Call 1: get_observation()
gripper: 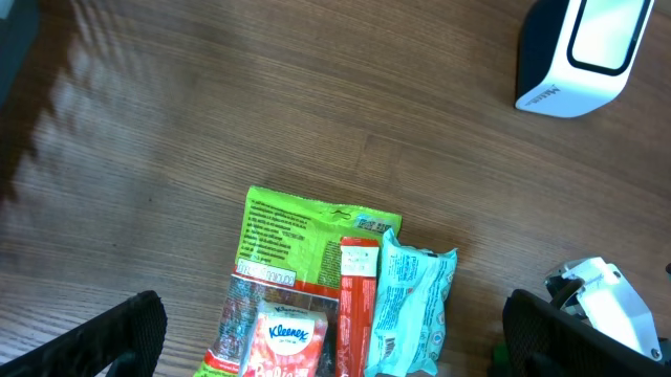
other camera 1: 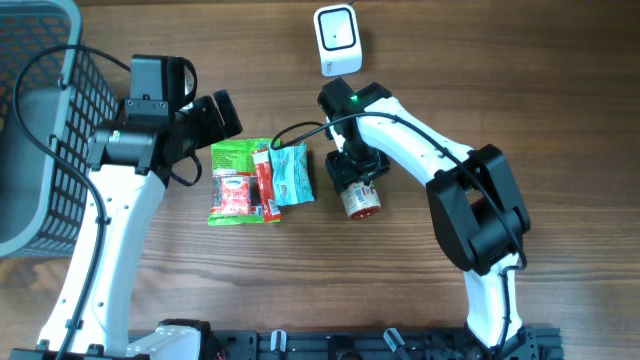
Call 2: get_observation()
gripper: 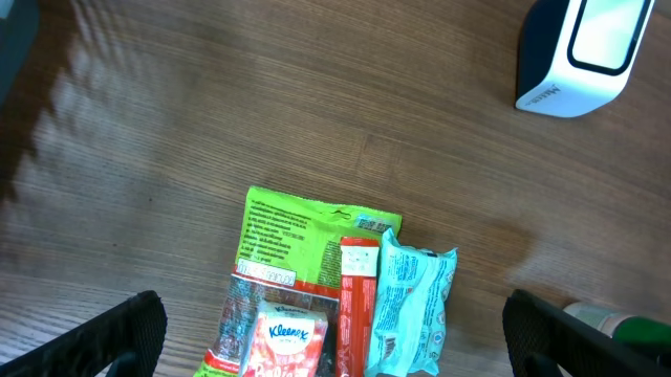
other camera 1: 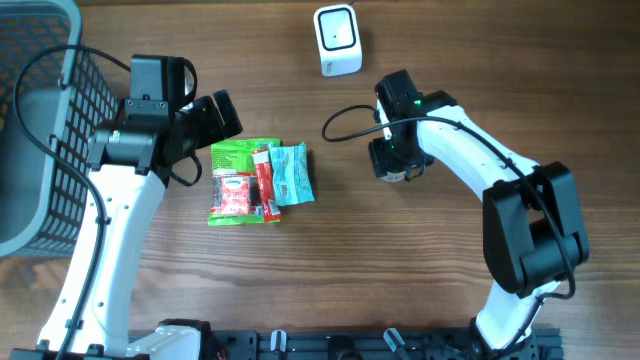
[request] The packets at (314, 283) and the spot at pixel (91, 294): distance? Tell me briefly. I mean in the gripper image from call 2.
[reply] ~176 millimeters
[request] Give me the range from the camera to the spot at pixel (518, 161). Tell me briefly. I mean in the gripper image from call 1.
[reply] About 367 millimeters from the camera.
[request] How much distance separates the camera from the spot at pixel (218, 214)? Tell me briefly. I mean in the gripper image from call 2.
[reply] Roughly 294 millimeters from the viewpoint.
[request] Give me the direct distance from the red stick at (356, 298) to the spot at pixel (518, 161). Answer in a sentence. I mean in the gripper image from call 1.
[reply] They're about 233 millimeters apart.
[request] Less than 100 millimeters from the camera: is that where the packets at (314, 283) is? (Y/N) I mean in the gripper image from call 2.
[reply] N
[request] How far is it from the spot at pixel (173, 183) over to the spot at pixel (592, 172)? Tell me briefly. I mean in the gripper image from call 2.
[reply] roughly 446 millimeters
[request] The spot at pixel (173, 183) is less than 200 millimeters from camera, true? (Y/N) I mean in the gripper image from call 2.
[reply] N
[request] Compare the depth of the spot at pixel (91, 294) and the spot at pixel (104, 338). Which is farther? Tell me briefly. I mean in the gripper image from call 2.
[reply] The spot at pixel (91, 294), by depth.
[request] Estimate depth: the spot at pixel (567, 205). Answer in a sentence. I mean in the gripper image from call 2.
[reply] I'd estimate 376 millimeters.
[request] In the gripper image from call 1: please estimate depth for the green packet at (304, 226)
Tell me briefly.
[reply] Around 288 millimeters.
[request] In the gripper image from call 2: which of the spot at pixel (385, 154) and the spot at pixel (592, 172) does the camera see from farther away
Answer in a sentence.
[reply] My answer is the spot at pixel (592, 172).
